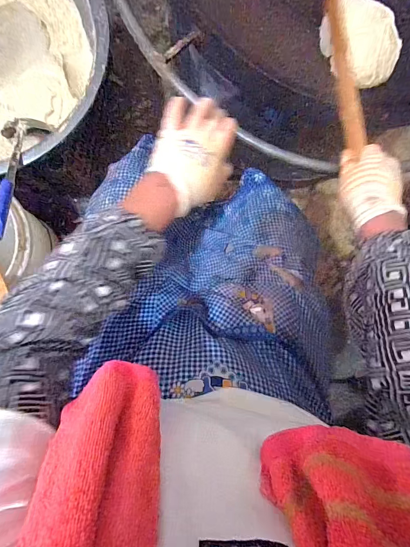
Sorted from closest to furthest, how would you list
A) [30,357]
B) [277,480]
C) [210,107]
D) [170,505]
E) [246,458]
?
[170,505]
[277,480]
[246,458]
[30,357]
[210,107]

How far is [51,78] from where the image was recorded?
65.8 centimetres

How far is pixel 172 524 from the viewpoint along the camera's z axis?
158 mm

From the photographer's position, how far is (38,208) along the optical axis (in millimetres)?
605

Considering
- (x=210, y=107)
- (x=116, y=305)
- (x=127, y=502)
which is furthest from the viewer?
(x=210, y=107)

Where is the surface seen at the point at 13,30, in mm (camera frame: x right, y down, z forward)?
(-400, -505, 647)

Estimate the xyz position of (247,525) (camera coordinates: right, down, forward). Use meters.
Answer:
(0.025, 0.147, 0.171)

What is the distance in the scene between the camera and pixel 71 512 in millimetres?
130

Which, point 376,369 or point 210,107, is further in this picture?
point 210,107

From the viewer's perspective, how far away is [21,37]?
2.143 feet

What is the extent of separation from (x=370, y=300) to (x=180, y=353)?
0.235 meters

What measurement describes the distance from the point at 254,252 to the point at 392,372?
0.847 ft

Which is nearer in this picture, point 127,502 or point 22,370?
point 127,502

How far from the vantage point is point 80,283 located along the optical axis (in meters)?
0.272

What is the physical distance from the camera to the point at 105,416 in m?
0.176

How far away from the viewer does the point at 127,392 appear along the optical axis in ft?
0.654

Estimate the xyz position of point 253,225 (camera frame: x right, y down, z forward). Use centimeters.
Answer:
(8.3, -8.2, 52.3)

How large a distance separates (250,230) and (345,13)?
0.315m

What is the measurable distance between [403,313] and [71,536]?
33.9cm

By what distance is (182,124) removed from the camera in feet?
1.304

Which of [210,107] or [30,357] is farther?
[210,107]

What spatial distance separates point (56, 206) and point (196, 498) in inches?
24.13

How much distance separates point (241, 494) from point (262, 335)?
249 mm
